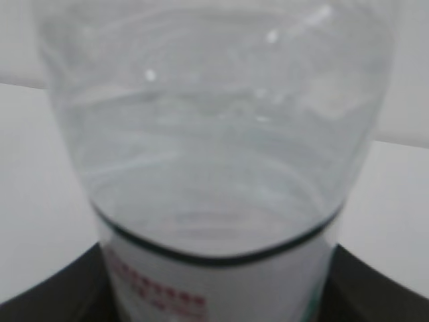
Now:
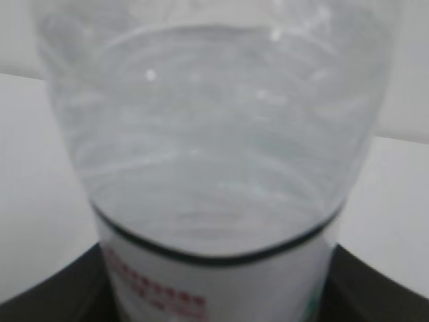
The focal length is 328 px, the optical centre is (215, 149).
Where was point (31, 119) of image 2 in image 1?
[18, 129]
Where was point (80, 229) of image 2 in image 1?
[61, 251]
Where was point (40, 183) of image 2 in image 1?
[21, 198]
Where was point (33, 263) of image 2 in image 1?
[4, 292]
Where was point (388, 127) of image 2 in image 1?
[407, 133]
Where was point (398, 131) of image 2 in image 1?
[418, 136]
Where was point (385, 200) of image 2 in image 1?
[411, 214]
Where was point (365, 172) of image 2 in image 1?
[386, 183]
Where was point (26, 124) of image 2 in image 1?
[11, 134]
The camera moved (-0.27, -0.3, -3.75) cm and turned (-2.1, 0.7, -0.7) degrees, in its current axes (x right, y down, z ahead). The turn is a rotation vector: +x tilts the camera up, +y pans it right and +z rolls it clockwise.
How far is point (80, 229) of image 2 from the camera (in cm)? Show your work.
Same point in image 1: (61, 251)
Lens distortion: small
Without the rotation = (61, 251) rotated by (2.1, -0.7, 0.7) degrees = (57, 237)
Shift in x = 57 − 80 = -23 px
Pixels from centre = 57 − 215 = -158 px
Depth = (focal length × move right − pixels from centre × move ahead) ÷ shift = (328 × (-0.27) − (-158) × (-3.75)) ÷ (-23) = (-88.56 − 592.5) ÷ (-23) = -681.06 ÷ (-23) = 29.6 cm
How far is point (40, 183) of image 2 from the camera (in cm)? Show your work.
Same point in image 1: (21, 198)
Lens distortion: small
Without the rotation = (21, 198) rotated by (2.1, -0.7, 0.7) degrees = (16, 184)
Shift in x = 16 − 40 = -24 px
Pixels from centre = 16 − 215 = -199 px
Depth = (focal length × move right − pixels from centre × move ahead) ÷ shift = (328 × (-0.27) − (-199) × (-3.75)) ÷ (-24) = (-88.56 − 746.25) ÷ (-24) = -834.81 ÷ (-24) = 34.8 cm
